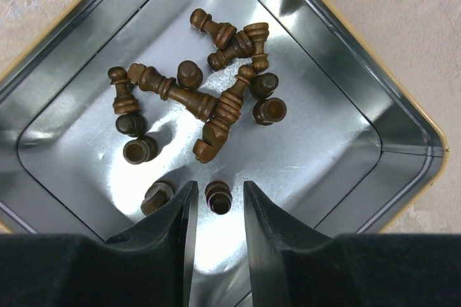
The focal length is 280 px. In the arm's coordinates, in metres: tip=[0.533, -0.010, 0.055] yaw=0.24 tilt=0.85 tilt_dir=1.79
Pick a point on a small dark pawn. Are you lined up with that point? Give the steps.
Small dark pawn: pixel (264, 84)
Spot straight below the gripper: (219, 180)
Offset right in the picture: about 0.025 m
Offset up in the picture: about 0.056 m
Picture right, in the arm's axes = (cos(yaw), sin(yaw)) = (cos(0.24), sin(0.24)) = (0.971, 0.238)
Picture up, in the arm's axes = (-sin(yaw), cos(yaw)) = (-0.238, 0.971)
Move = offset right * picture right + offset up * picture up = 0.025 * (0.971, 0.238) + 0.056 * (-0.238, 0.971) = (0.011, 0.060) m
Goal = tip + move = (0.533, -0.010) + (0.011, 0.060) = (0.544, 0.050) m
Distance to move = sqrt(0.011^2 + 0.060^2) = 0.061 m
Lined up (within 0.02 m)? 0.061 >= 0.02, so no
